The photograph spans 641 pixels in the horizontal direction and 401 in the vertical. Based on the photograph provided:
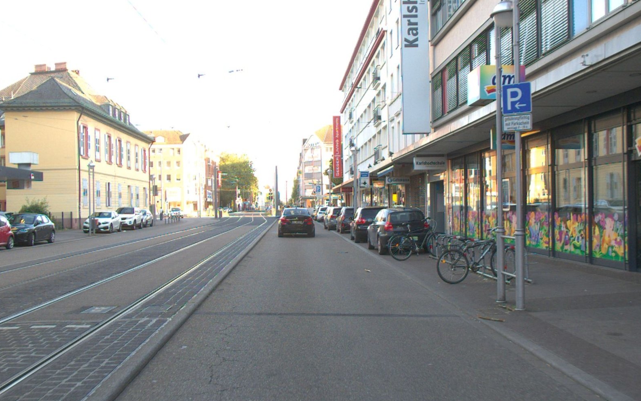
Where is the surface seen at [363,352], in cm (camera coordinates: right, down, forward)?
(46, 157, 711)

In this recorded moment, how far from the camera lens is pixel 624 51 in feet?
32.8

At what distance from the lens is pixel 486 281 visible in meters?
13.2

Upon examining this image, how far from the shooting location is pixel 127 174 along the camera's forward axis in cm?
6492

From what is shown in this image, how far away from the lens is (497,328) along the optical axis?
27.9 ft

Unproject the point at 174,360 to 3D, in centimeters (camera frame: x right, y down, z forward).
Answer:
(-150, 156, 668)

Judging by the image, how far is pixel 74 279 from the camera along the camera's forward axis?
44.9ft

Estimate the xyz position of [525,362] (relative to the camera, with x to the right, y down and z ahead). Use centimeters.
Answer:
(210, 158, 676)

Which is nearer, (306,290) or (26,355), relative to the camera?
(26,355)

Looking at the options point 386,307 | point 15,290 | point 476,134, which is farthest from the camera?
point 476,134

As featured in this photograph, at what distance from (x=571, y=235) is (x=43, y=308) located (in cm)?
1200

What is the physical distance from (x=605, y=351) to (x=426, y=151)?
19511 mm

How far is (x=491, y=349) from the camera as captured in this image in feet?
23.8

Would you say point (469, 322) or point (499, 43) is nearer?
point (469, 322)

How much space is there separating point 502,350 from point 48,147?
48.4 m

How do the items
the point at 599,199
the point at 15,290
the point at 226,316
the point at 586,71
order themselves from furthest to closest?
the point at 599,199
the point at 15,290
the point at 586,71
the point at 226,316

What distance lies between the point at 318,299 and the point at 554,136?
28.8ft

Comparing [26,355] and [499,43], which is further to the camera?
[499,43]

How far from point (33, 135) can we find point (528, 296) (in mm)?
46487

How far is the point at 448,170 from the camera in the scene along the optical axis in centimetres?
2801

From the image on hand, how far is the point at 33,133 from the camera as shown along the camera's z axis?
49486 millimetres

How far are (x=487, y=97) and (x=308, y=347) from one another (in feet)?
38.5

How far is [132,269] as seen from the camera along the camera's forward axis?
16.2m
